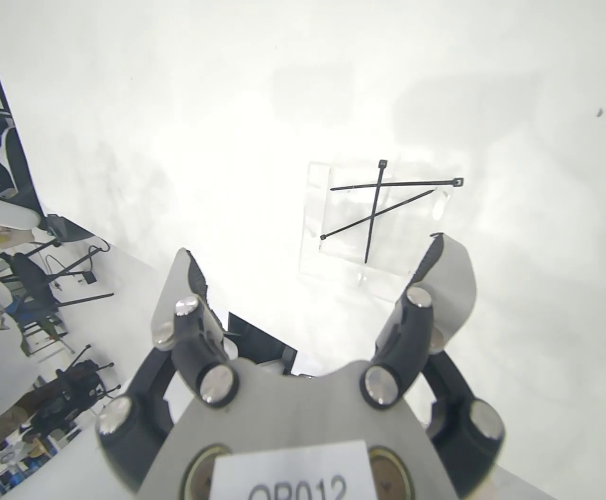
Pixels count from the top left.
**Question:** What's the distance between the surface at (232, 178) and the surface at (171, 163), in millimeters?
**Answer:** I'd say 101 mm.

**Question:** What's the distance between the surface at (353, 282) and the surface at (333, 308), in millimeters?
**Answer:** I'd say 42 mm.

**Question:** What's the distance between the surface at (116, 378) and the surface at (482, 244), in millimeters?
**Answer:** I'd say 4949 mm.

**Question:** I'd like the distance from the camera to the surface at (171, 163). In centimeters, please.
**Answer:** The depth is 27.1 cm.

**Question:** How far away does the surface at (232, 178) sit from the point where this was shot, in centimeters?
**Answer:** About 23.8 cm from the camera.

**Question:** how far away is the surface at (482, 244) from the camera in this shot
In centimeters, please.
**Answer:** The camera is 15.8 cm from the surface at (482, 244).

